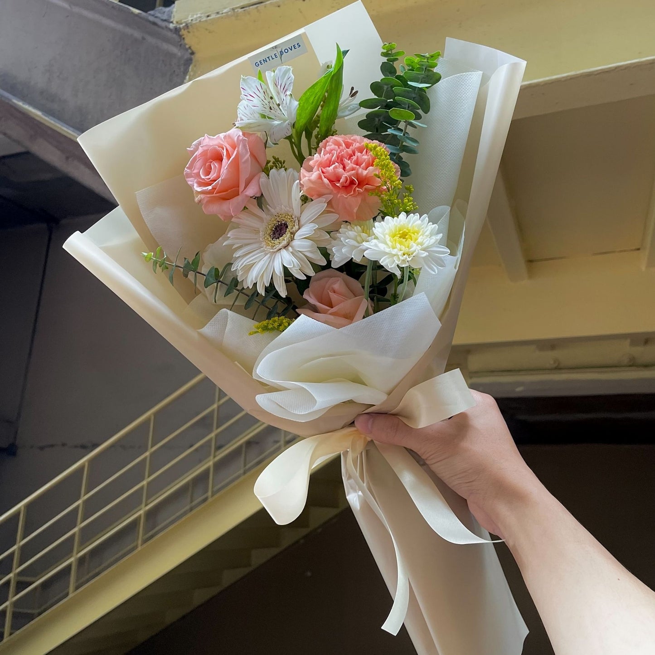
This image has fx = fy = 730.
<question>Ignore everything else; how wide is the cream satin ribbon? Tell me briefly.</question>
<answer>It's about 19.8 cm across.</answer>
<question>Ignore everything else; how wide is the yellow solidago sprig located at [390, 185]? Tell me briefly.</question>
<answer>It's about 3.0 cm across.</answer>
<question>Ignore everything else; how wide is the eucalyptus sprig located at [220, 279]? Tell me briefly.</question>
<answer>It's about 3.3 cm across.</answer>
